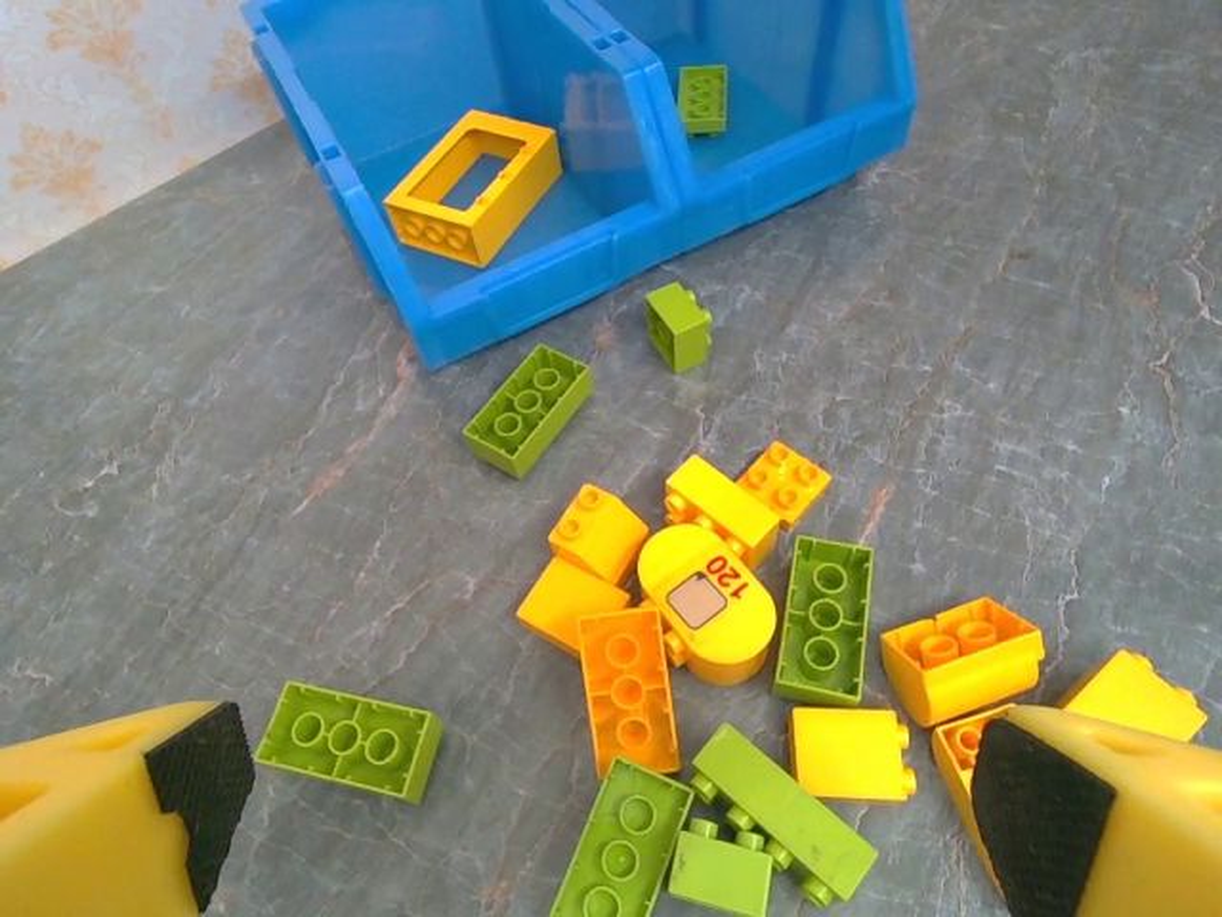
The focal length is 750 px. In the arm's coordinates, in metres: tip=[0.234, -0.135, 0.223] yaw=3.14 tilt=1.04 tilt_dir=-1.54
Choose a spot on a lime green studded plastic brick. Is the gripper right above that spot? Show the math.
Lime green studded plastic brick: pixel (337, 736)
Going straight down, the gripper lands at: (656, 875)
Gap right in the picture ≈ -0.122 m
Gap up in the picture ≈ 0.049 m
Picture right, in the arm's axes = (cos(yaw), sin(yaw)) = (cos(3.14), sin(3.14)) = (-1.000, 0.002)
Picture up, in the arm's axes = (-sin(yaw), cos(yaw)) = (-0.002, -1.000)
Move = gap right × picture right + gap up × picture up = -0.122 × (-1.000, 0.002) + 0.049 × (-0.002, -1.000) = (0.122, -0.049) m
Target = tip + move = (0.234, -0.135) + (0.122, -0.049) = (0.356, -0.184) m
Distance to move = √(0.122² + (-0.049)²) = 0.131 m
Lined up (within 0.02 m)? 0.131 ≥ 0.02, so no
